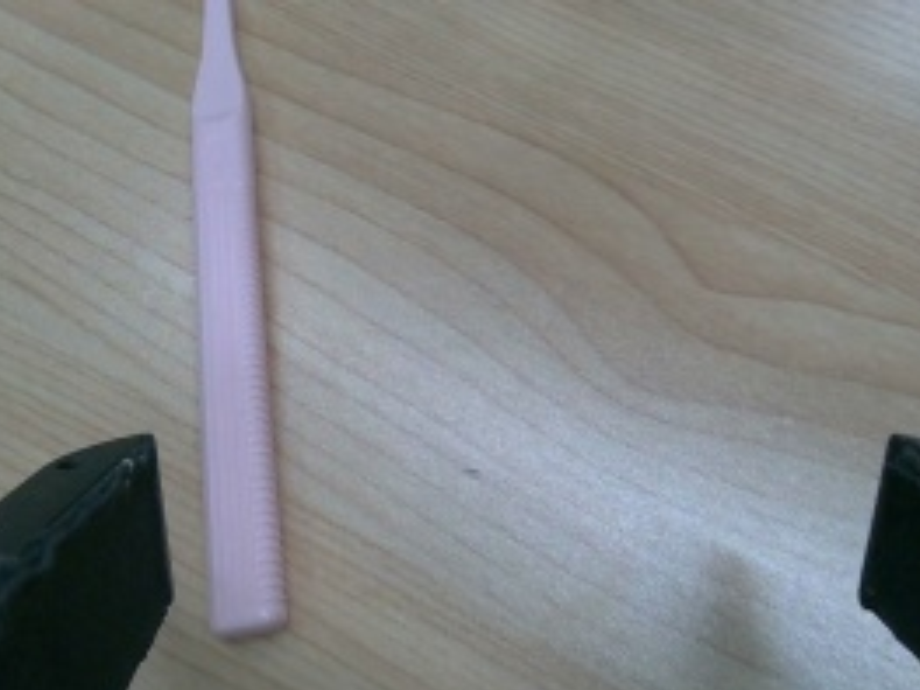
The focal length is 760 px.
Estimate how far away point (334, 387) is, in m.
0.14
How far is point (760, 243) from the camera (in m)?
0.14
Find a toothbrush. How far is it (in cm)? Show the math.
Position in the image: (236, 369)
Edge pixels: (201, 320), (264, 316)
Span in pixels = sqrt((264 - 201)^2 + (320 - 316)^2) = 63 px
Physical span: about 1.2 cm
Depth = focal length * physical span / span in pixels = 760 * 1.2 / 63 = 14.5 cm
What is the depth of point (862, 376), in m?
0.14
